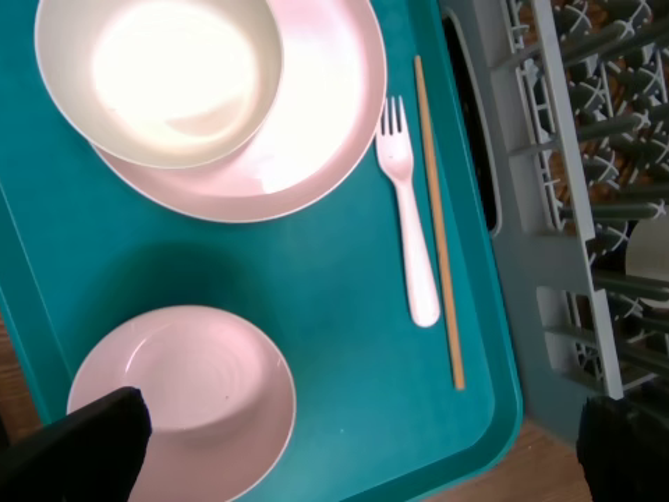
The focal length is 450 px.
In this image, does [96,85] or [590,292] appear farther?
[96,85]

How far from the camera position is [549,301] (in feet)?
0.919

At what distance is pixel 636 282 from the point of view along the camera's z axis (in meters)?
0.279

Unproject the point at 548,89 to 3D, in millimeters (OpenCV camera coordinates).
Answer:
(110, -83, 226)

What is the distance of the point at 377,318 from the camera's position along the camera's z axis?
0.319 metres

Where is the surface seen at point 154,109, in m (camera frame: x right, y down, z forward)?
(-0.107, -0.085, 0.278)

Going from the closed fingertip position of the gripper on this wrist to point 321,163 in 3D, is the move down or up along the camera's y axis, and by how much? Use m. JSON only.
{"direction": "up", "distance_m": 0.091}

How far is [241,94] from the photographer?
0.943ft

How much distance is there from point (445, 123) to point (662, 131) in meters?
0.186

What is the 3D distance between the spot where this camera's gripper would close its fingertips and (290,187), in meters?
0.217

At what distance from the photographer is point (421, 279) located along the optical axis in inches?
12.38

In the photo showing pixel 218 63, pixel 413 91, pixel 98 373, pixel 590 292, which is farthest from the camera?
pixel 413 91

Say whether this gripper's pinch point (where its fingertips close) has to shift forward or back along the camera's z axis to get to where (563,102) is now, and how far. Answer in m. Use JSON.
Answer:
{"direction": "forward", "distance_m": 0.130}

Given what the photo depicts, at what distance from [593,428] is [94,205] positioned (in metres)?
0.284

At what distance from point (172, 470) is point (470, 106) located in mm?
297

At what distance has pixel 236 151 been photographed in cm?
28.9

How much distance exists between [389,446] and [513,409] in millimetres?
98

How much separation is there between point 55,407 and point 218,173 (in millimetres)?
170

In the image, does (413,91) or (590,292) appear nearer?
(590,292)

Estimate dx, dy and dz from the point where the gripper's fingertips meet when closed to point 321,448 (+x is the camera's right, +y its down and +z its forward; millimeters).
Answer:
(-14, 105, 225)

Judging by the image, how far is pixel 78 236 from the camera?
0.282 metres

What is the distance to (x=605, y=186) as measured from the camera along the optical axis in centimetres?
33.4

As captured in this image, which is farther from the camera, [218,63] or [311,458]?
[311,458]

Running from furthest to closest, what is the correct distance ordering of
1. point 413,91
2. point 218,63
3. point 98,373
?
point 413,91, point 218,63, point 98,373

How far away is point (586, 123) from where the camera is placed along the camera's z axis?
326mm

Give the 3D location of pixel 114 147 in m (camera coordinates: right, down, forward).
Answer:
(-0.123, -0.058, 0.262)

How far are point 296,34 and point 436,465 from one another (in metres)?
0.319
